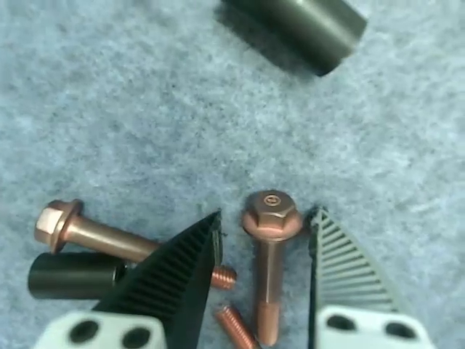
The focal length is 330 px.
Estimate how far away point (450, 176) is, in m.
0.111
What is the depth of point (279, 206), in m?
0.107
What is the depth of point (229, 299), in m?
0.136
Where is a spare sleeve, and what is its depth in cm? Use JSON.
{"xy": [69, 275], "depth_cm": 11.9}
